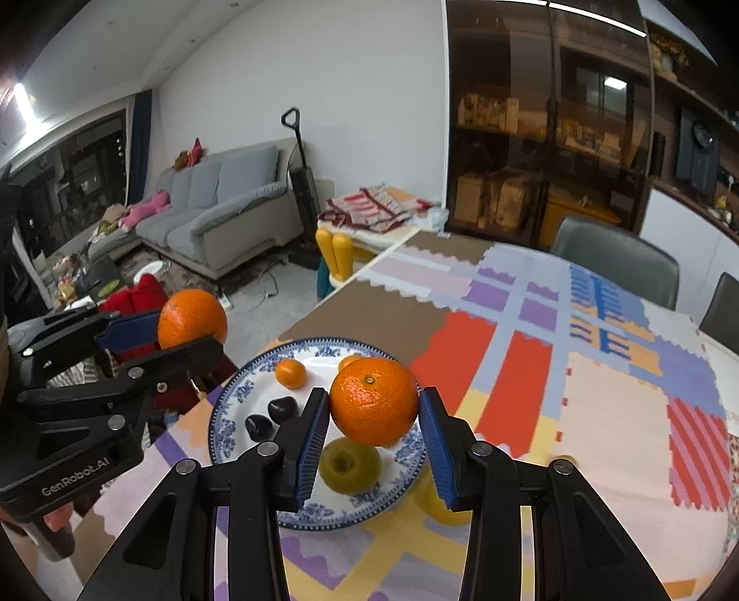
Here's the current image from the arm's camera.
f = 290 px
- Of the surface at (345,550) and the surface at (209,123), which one is farther from the camera? Answer in JSON.
- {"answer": "surface at (209,123)"}
- what is distance of the surface at (564,182) to the camera
Answer in feet. Answer in JSON.
- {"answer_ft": 2.9}
- Please tell me the depth of the surface at (294,159) as seen from the camera. Answer in feet. Answer in JSON.
- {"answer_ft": 5.5}
- Please tell me the depth of the surface at (202,254) as seen from the camera. Answer in feet. Answer in JSON.
- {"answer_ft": 4.9}
- Tell me the distance from the viewpoint to the surface at (363,549). Answer in feet. Answer in JSON.
- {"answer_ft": 0.5}
- What is the distance between the camera and the surface at (292,240)? Answer in feet. Answer in JSON.
- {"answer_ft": 6.8}
